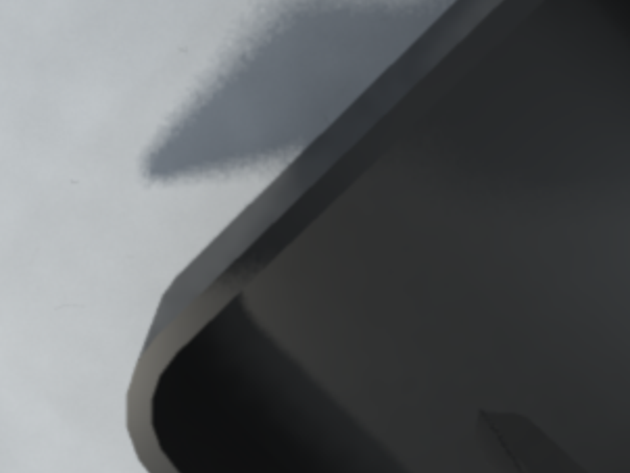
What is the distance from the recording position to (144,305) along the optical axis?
0.181 meters

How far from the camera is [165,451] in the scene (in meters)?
0.133

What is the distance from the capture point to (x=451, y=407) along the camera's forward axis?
19.5 centimetres

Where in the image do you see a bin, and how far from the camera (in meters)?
[555,286], 0.193 meters

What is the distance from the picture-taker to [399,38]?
0.179 meters

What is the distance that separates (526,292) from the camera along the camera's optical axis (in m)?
0.192

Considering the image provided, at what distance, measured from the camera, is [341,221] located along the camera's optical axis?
182 millimetres

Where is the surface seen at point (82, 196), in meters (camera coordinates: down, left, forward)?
(-0.011, 0.065, 0.174)

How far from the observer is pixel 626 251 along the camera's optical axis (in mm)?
194

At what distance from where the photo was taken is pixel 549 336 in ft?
0.639
